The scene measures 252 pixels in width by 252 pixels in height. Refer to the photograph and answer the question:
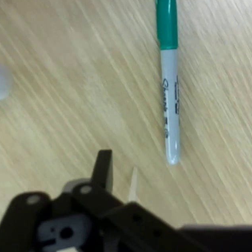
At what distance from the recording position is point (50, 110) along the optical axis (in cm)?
22.8

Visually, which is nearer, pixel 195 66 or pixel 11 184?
pixel 195 66

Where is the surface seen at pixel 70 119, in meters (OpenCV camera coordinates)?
(-0.043, -0.005, 0.229)

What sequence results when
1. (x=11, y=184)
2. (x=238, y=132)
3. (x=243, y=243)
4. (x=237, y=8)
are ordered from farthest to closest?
1. (x=11, y=184)
2. (x=238, y=132)
3. (x=237, y=8)
4. (x=243, y=243)

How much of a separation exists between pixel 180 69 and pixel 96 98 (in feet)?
0.22

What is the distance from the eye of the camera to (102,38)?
213 millimetres

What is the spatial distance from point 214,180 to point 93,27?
151 millimetres

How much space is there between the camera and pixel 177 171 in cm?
23.4

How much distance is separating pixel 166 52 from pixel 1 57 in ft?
0.40

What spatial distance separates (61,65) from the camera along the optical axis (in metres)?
0.22

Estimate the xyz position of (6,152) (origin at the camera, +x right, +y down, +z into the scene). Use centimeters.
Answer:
(-9.5, 2.1, 23.9)

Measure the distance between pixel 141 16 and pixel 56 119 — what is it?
0.10m

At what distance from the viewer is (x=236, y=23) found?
0.676ft

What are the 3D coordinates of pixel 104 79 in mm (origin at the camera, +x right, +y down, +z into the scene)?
(-16, -35, 220)

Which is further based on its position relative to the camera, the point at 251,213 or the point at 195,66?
the point at 251,213

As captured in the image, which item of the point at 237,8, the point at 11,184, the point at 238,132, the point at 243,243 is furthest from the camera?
the point at 11,184

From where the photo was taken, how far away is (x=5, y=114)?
0.758 feet

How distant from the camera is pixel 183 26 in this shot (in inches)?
8.21

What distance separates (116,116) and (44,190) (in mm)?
88

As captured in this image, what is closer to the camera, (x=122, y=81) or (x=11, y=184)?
(x=122, y=81)

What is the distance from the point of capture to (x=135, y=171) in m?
0.23

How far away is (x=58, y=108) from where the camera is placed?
0.747ft

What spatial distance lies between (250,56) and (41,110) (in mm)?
161
